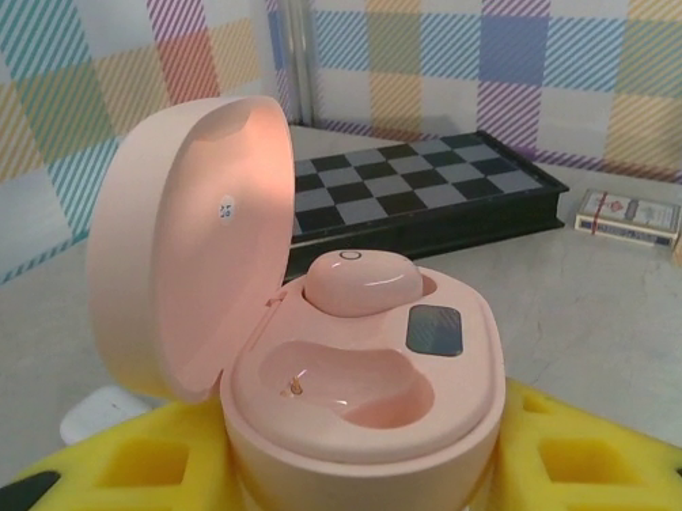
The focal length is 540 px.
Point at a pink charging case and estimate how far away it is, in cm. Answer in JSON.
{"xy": [362, 435], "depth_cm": 6.0}
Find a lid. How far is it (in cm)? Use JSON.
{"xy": [193, 219], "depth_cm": 7.8}
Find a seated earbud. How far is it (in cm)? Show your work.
Pixel: (349, 283)
Endpoints: (304, 284), (423, 284)
Size in the image = 423 - 304 = 119 px
Physical size ~ 2.1 cm
Distance = focal length * physical size / size in the image = 540 * 2.1 / 119 = 9.5 cm
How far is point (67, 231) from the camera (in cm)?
58.2
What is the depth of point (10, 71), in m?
0.504
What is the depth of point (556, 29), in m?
0.666
